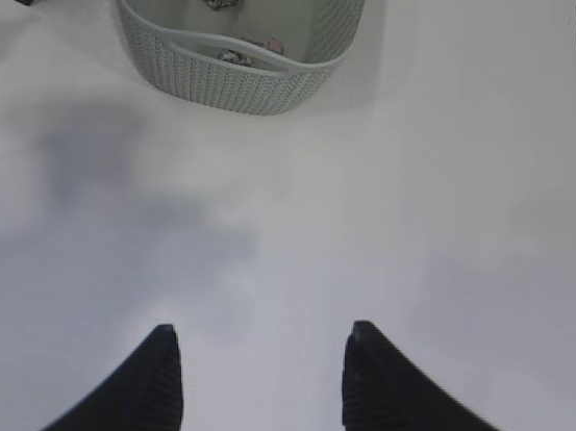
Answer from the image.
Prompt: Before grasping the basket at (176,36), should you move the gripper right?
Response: No

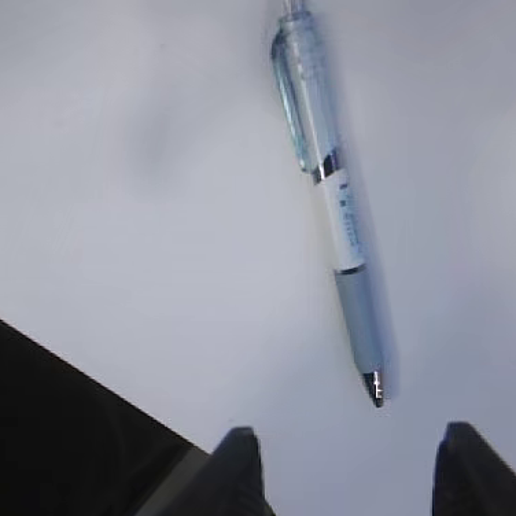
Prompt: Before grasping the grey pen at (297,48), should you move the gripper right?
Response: No

